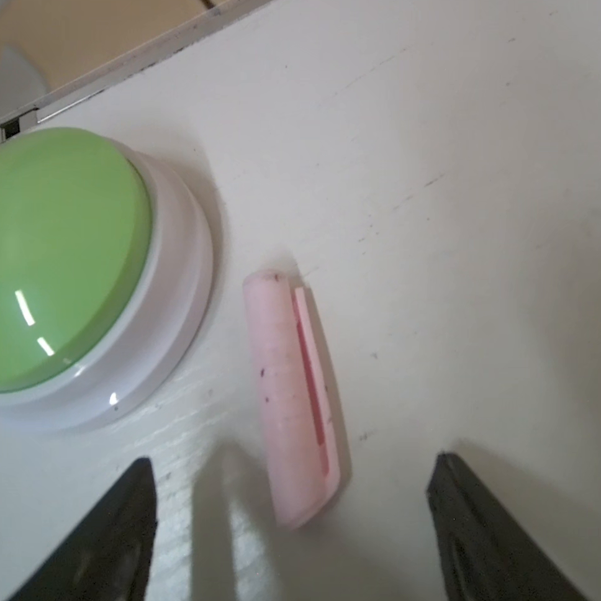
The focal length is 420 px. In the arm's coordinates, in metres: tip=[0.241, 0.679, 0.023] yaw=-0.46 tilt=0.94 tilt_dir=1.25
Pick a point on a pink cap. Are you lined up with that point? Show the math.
Pink cap: pixel (294, 405)
Spot straight below the gripper: (293, 480)
Error right in the image ≈ 0.001 m
Error up in the image ≈ 0.015 m
Image right, in the arm's axes = (cos(yaw), sin(yaw)) = (cos(-0.46), sin(-0.46)) = (0.896, -0.444)
Image up, in the arm's axes = (-sin(yaw), cos(yaw)) = (0.444, 0.896)
Move = error right * image right + error up * image up = 0.001 * (0.896, -0.444) + 0.015 * (0.444, 0.896) = (0.008, 0.013) m
Goal = tip + move = (0.241, 0.679) + (0.008, 0.013) = (0.249, 0.692) m
Distance to move = sqrt(0.008^2 + 0.013^2) = 0.015 m
Lined up (within 0.02 m)? 0.015 < 0.02, so yes
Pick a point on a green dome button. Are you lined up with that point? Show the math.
Green dome button: pixel (29, 249)
Spot straight below the gripper: (293, 480)
Error right in the image ≈ -0.066 m
Error up in the image ≈ 0.050 m
Image right, in the arm's axes = (cos(yaw), sin(yaw)) = (cos(-0.46), sin(-0.46)) = (0.896, -0.444)
Image up, in the arm's axes = (-sin(yaw), cos(yaw)) = (0.444, 0.896)
Move = error right * image right + error up * image up = -0.066 * (0.896, -0.444) + 0.050 * (0.444, 0.896) = (-0.037, 0.074) m
Goal = tip + move = (0.241, 0.679) + (-0.037, 0.074) = (0.204, 0.753) m
Distance to move = sqrt((-0.037)^2 + 0.074^2) = 0.083 m
Lined up (within 0.02 m)? 0.083 >= 0.02, so no
